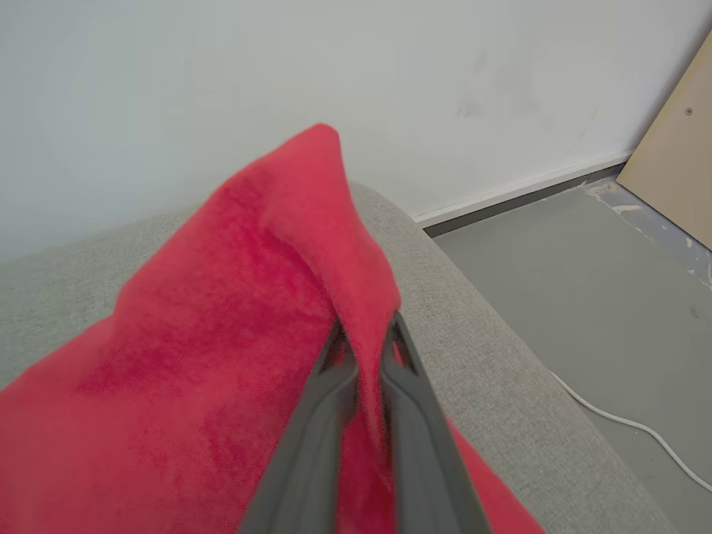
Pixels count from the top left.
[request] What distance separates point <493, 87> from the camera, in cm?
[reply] 47.9
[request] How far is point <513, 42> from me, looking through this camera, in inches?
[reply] 17.6
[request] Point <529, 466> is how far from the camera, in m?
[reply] 0.158
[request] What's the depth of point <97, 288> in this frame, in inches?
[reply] 9.2
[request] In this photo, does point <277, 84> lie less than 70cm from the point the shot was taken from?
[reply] yes
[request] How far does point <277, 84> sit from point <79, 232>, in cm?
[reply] 26.9
